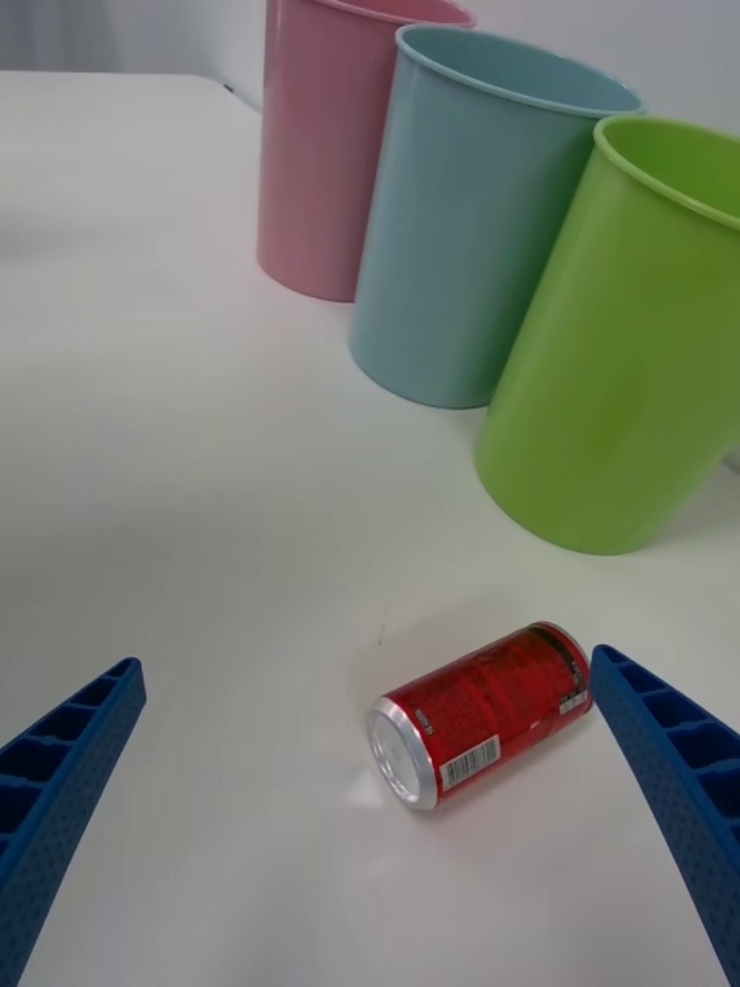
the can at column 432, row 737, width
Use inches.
2.0
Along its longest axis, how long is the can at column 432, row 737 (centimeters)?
11.4
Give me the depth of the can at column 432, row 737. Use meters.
0.257
